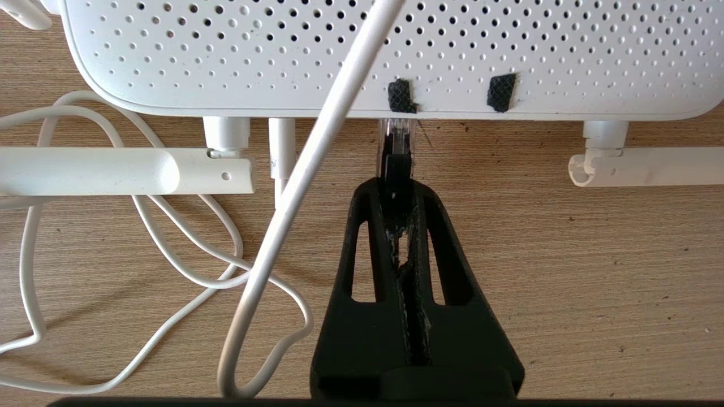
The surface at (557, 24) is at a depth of 10.8 cm.
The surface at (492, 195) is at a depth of 15.8 cm.
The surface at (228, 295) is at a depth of 15.2 cm.
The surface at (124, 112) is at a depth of 13.0 cm.
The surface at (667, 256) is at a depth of 17.8 cm.
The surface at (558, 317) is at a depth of 17.7 cm.
